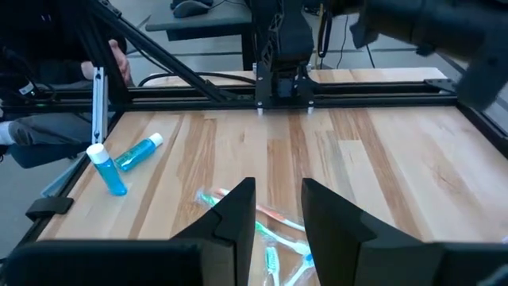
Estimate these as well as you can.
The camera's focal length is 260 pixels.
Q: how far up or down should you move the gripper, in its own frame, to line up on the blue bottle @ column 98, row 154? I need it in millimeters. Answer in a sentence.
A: The up/down move of the end effector in its own frame that lines it up with the blue bottle @ column 98, row 154 is 82 millimeters down.
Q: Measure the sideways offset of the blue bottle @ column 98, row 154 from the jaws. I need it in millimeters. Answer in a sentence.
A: For the fingers to line up with the blue bottle @ column 98, row 154, the hand should shift 226 millimeters to the left.
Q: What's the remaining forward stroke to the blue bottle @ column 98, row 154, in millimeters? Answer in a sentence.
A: Only counting the approach direction, the blue bottle @ column 98, row 154 is forward of the fingertip plane by 227 millimeters.
